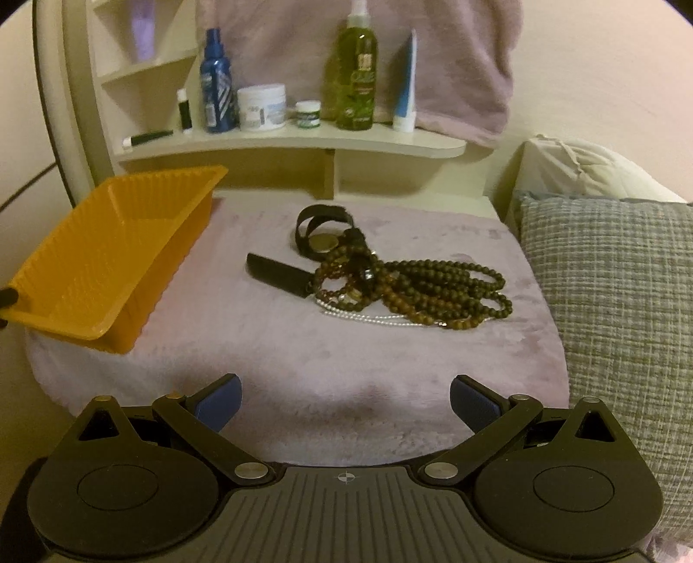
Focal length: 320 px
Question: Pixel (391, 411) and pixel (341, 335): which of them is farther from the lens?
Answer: pixel (341, 335)

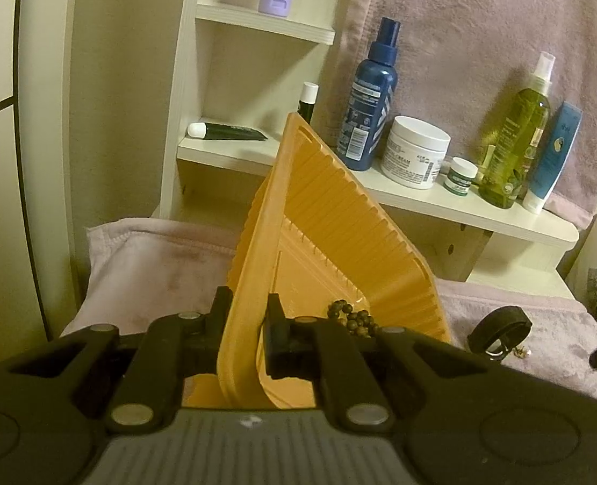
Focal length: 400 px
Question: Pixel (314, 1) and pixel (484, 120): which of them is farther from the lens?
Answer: pixel (484, 120)

